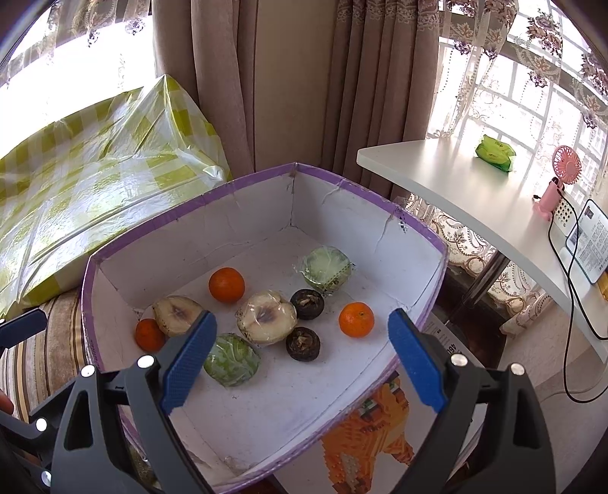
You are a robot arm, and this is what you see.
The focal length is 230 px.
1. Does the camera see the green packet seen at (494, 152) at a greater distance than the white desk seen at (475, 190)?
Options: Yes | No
Yes
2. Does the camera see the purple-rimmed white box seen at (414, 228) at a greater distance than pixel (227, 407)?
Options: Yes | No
Yes
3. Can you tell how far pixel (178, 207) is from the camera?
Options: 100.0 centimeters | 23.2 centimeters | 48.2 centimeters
23.2 centimeters
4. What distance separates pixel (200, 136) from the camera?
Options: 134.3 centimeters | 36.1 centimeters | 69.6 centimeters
36.1 centimeters
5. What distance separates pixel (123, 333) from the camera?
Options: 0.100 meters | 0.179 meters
0.179 meters
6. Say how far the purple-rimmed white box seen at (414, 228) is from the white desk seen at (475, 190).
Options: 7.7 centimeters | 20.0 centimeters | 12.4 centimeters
20.0 centimeters
